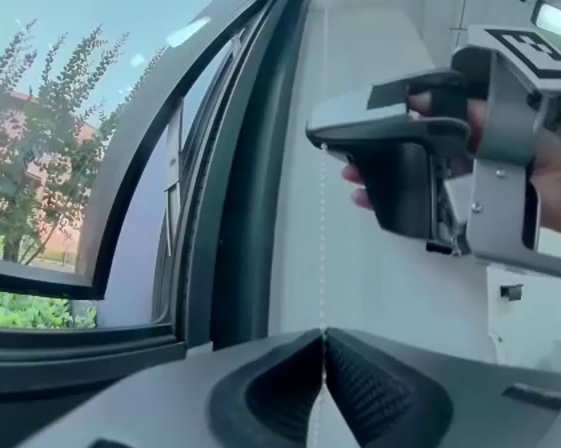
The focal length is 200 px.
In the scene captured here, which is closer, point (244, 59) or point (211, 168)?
point (211, 168)

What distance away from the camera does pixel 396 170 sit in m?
0.124

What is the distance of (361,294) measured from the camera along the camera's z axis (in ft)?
0.595

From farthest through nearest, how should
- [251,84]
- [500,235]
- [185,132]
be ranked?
[185,132] → [251,84] → [500,235]

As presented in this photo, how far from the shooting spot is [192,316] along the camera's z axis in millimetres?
167

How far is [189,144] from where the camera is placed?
0.287 m

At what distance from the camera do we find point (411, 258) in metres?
0.168

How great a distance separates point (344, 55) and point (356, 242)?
33.4cm

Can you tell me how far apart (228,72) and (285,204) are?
0.677ft

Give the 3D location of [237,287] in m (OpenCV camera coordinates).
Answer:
(-0.044, 0.064, 0.200)

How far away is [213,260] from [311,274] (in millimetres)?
101

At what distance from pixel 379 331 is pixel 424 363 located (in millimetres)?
132

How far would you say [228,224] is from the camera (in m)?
0.225

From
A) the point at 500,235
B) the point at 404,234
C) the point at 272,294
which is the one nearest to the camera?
the point at 500,235

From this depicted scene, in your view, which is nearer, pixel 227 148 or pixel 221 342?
pixel 221 342

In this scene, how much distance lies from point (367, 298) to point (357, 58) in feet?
1.233

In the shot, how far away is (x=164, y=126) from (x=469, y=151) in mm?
413

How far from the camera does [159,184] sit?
30.5cm

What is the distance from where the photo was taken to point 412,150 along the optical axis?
0.116m

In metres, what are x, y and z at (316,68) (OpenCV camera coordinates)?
(0.052, -0.275, 0.302)

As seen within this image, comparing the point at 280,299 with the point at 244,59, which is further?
the point at 244,59

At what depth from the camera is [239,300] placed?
19.6 centimetres

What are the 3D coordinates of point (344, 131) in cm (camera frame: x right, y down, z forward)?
(4.0, -6.1, 12.0)
